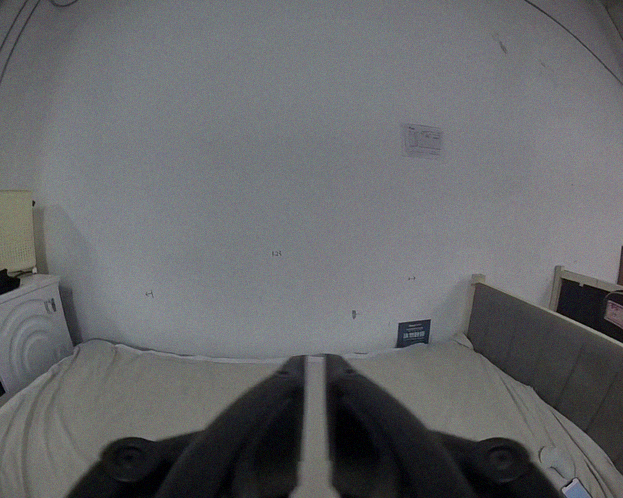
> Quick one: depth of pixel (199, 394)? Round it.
0.73 m
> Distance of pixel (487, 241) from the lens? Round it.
1.10 m
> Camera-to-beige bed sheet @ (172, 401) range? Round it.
0.66 m
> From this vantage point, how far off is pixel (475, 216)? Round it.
1.08 m
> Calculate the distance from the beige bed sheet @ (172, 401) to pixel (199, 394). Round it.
0.10 m
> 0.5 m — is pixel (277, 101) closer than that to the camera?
no
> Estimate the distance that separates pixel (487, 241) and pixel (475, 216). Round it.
0.16 m
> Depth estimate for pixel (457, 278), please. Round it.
1.11 m
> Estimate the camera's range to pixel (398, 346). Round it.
1.13 m
